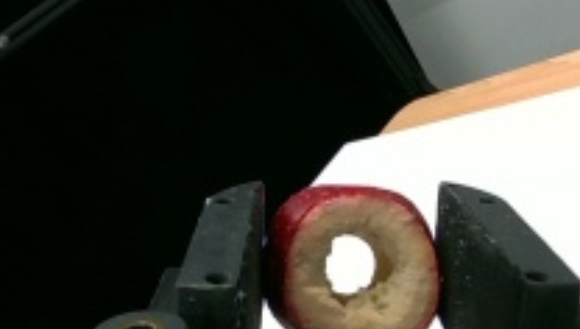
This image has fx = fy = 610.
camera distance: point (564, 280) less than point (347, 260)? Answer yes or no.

yes

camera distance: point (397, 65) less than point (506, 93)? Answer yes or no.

no

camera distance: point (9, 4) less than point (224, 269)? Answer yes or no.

no

